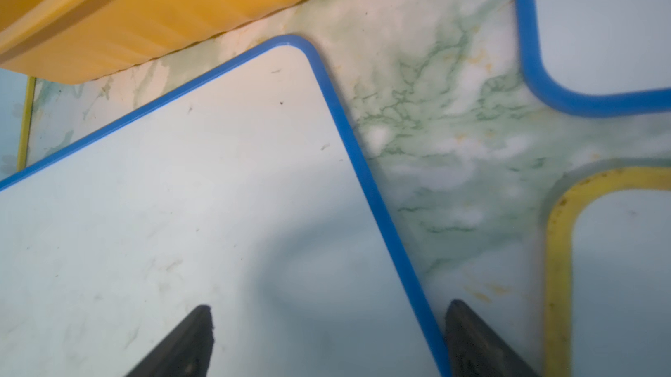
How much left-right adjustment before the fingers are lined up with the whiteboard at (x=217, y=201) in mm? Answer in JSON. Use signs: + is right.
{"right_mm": -54}
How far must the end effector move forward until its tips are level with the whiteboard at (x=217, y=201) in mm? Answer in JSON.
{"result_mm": 63}
